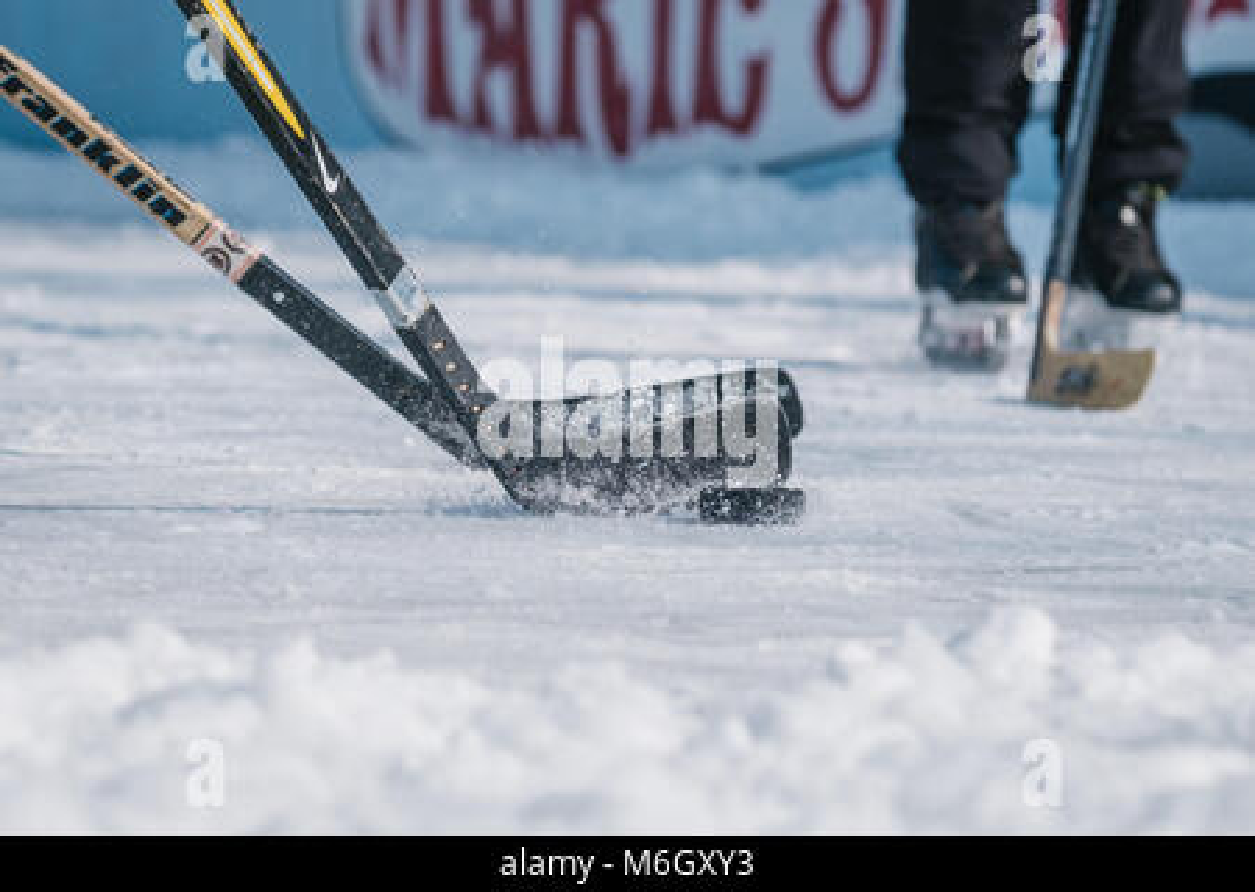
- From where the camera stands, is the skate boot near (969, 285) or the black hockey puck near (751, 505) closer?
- The black hockey puck
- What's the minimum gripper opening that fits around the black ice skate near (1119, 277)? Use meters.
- About 0.10m
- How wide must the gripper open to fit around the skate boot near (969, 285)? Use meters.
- About 0.11m
